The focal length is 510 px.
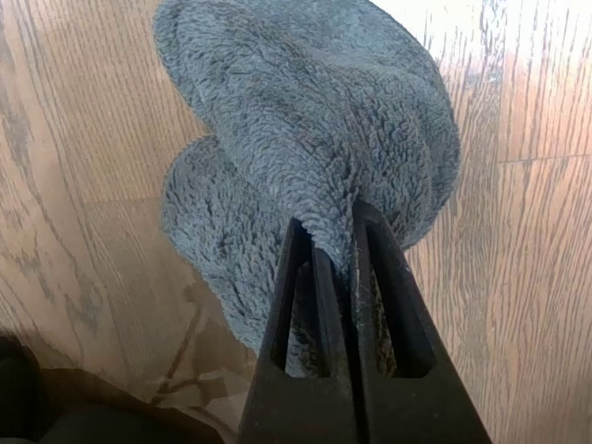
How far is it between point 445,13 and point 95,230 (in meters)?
0.365

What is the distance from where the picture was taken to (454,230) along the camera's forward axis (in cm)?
49.0

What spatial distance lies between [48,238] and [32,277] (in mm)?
48

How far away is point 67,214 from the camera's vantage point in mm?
480

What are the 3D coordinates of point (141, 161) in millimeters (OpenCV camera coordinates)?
(-139, -55, 461)

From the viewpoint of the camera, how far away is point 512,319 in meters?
0.529

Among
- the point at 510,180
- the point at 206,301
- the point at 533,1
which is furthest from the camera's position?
the point at 206,301

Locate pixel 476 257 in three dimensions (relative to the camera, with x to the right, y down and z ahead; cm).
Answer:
(17.7, 3.4, 50.1)

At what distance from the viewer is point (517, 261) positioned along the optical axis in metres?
0.502

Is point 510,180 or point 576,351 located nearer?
point 510,180

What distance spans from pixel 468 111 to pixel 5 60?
395mm

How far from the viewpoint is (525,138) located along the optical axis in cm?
45.7

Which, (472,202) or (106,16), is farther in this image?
(472,202)

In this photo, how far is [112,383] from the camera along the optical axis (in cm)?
55.5

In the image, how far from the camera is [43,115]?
0.445 m

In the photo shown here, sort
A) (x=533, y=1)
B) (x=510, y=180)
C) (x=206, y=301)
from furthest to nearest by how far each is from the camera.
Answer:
(x=206, y=301)
(x=510, y=180)
(x=533, y=1)

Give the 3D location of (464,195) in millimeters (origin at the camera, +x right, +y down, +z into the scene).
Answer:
(156, -26, 476)

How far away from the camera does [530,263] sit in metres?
0.504

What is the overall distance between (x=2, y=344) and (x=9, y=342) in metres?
0.013

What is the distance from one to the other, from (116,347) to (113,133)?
0.749ft

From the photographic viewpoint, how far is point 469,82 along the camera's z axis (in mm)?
438

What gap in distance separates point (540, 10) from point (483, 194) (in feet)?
0.520

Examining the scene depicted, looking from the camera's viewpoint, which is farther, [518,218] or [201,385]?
[201,385]
